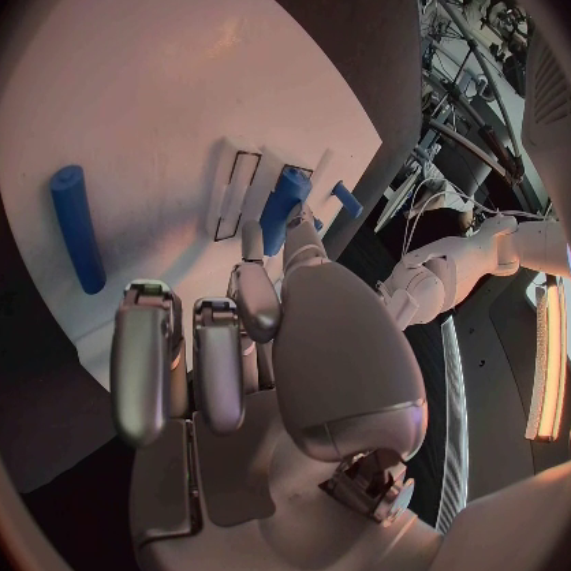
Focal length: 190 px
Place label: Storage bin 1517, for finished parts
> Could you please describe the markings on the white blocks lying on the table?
They have thin dark rectangular outlines on them.
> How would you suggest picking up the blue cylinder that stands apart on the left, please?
Grip it gently around its middle.
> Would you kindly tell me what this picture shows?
A robotic hand with metallic fingers reaches over a pale table holding blue cylindrical pieces and white blocks, with another robot arm and some cables off to the right.
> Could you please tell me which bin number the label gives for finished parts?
Bin 1517
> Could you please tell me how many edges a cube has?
A cube has twelve edges.
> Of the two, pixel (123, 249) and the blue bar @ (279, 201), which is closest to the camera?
pixel (123, 249)
